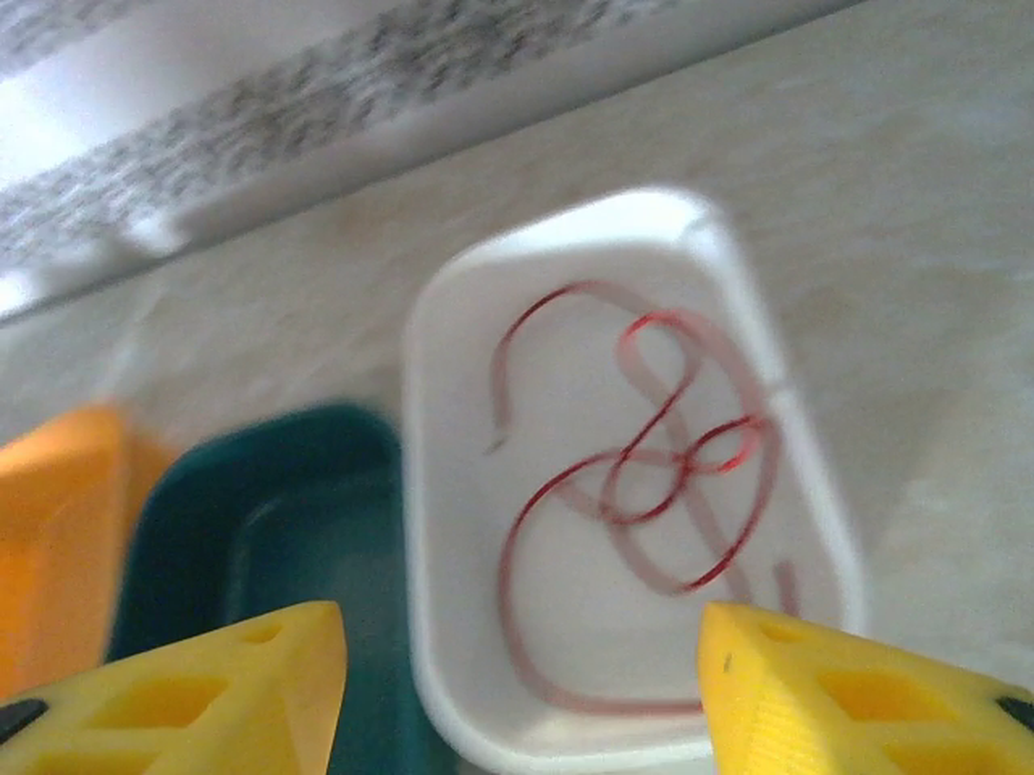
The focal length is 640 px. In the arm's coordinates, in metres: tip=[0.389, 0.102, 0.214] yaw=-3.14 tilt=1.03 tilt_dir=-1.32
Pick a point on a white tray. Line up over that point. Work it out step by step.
White tray: at (611, 638)
Spot straight below the gripper: (710, 716)
Error right in the picture ≈ -0.039 m
Error up in the picture ≈ 0.033 m
Picture right, in the arm's axes = (cos(yaw), sin(yaw)) = (cos(-3.14), sin(-3.14)) = (-1.000, -0.002)
Picture up, in the arm's axes = (-sin(yaw), cos(yaw)) = (0.002, -1.000)
Move = error right · picture right + error up · picture up = -0.039 · (-1.000, -0.002) + 0.033 · (0.002, -1.000) = (0.039, -0.033) m
Target = tip + move = (0.389, 0.102) + (0.039, -0.033) = (0.428, 0.069) m
Length of the move = √(0.039² + (-0.033)²) = 0.051 m
Lined up already (within 0.02 m)? 0.051 ≥ 0.02, so no
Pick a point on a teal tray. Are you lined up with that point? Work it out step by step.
Teal tray: at (278, 515)
Spot straight below the gripper: (710, 716)
Error right in the picture ≈ -0.233 m
Error up in the picture ≈ 0.113 m
Picture right, in the arm's axes = (cos(yaw), sin(yaw)) = (cos(-3.14), sin(-3.14)) = (-1.000, -0.002)
Picture up, in the arm's axes = (-sin(yaw), cos(yaw)) = (0.002, -1.000)
Move = error right · picture right + error up · picture up = -0.233 · (-1.000, -0.002) + 0.113 · (0.002, -1.000) = (0.233, -0.113) m
Target = tip + move = (0.389, 0.102) + (0.233, -0.113) = (0.622, -0.011) m
Length of the move = √(0.233² + (-0.113)²) = 0.259 m
Lined up (within 0.02 m)? 0.259 ≥ 0.02, so no
